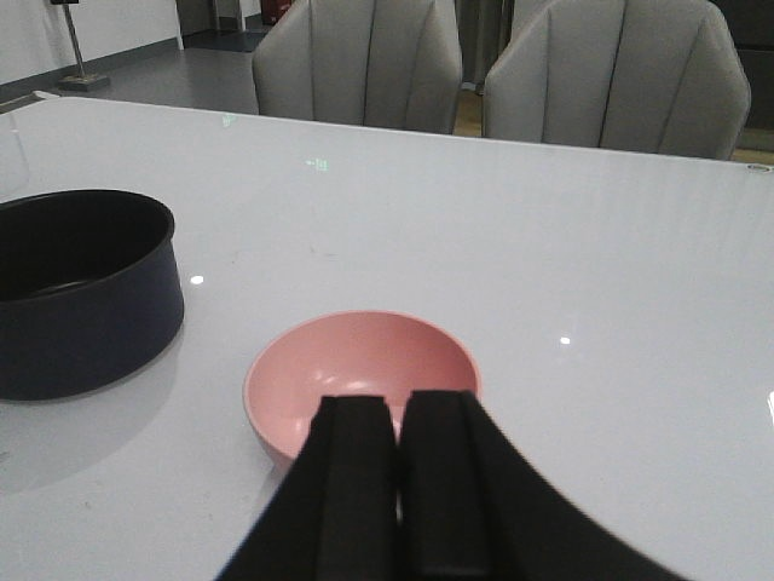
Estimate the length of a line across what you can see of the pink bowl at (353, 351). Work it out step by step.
True size ≈ 14.1 cm
Edges: (247, 410), (458, 343)
Size in the image = √((458 − 247)² + (410 − 343)²) = 221 px
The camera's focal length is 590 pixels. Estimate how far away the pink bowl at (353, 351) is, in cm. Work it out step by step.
Distance from the camera = focal length × true size ÷ size in the image = 590 × 14.1 ÷ 221 = 37.6 cm
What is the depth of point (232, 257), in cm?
58.3
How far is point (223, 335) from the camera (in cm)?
47.6
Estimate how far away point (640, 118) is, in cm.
111.8
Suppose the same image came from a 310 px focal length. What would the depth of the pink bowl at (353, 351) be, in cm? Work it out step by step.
Distance from the camera = focal length × true size ÷ size in the image = 310 × 14.1 ÷ 221 = 19.8 cm
